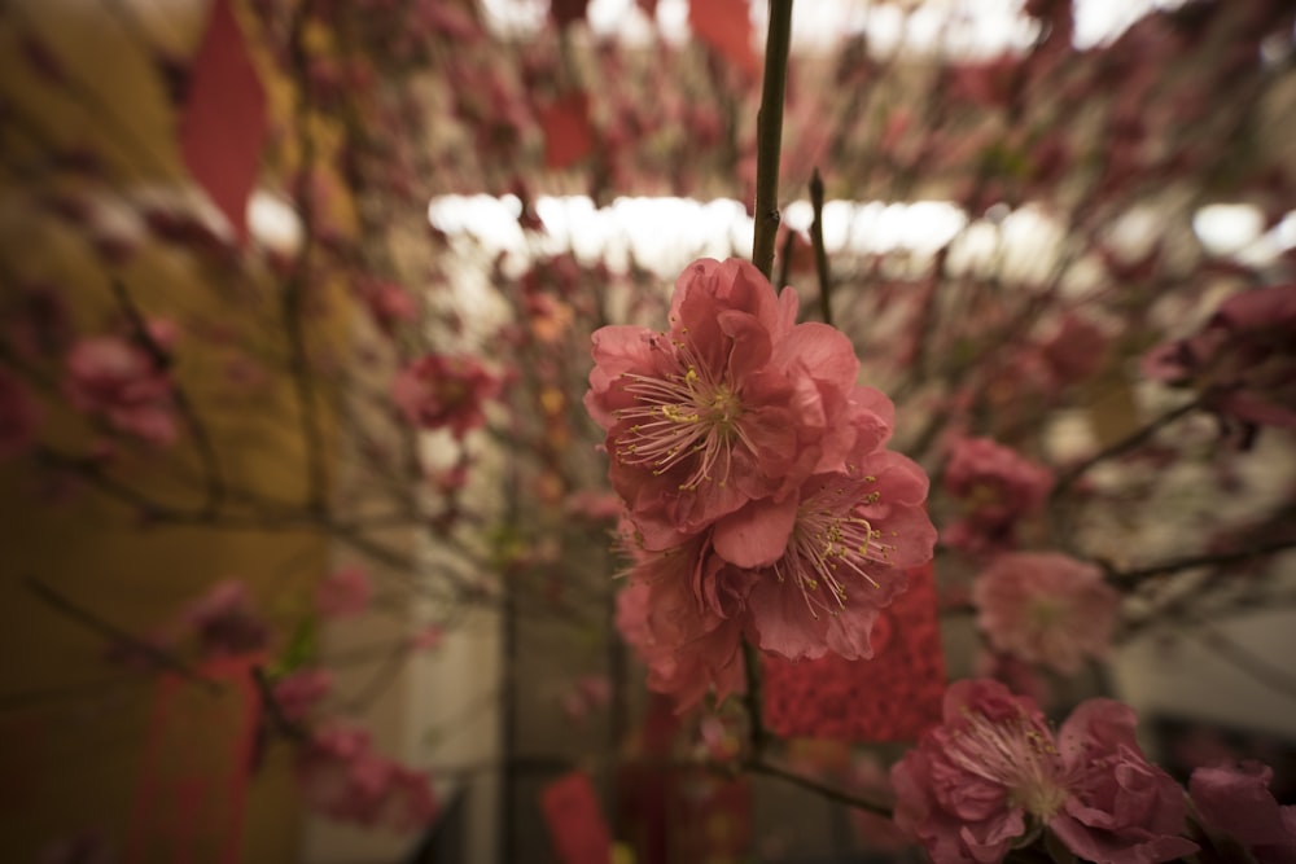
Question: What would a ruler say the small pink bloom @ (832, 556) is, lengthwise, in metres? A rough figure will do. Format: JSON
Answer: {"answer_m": 0.04}

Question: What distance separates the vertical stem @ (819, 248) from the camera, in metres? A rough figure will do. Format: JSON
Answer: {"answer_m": 0.13}

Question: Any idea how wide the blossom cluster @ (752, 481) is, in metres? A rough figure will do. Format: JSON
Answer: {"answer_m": 0.05}

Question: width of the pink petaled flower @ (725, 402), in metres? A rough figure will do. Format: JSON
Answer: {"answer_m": 0.04}

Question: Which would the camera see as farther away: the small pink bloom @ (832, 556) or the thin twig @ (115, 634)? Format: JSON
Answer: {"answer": "thin twig"}

